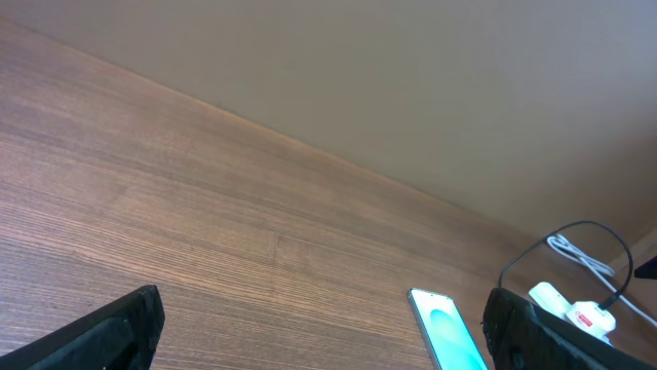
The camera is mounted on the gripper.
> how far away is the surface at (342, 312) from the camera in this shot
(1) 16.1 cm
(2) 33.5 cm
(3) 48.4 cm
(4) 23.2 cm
2
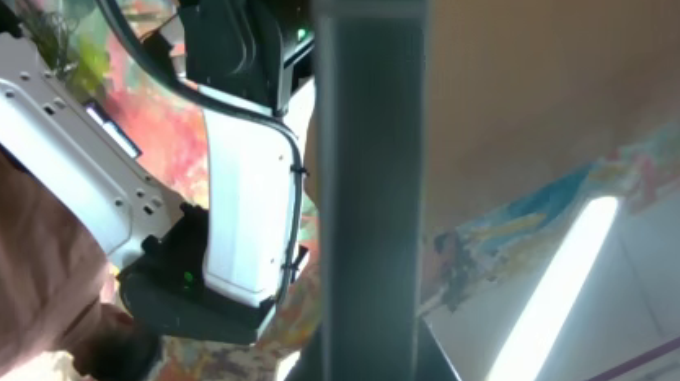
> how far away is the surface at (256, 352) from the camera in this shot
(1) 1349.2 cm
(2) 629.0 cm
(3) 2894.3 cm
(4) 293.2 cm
4
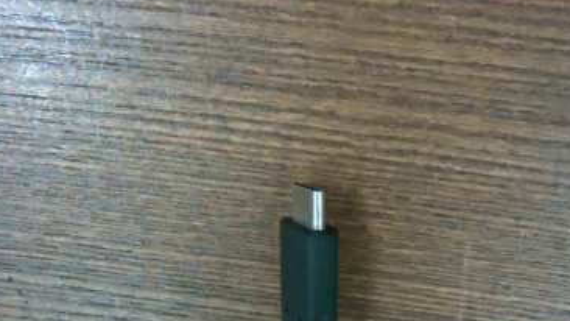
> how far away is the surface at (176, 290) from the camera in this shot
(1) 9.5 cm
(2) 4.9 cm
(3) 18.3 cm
1
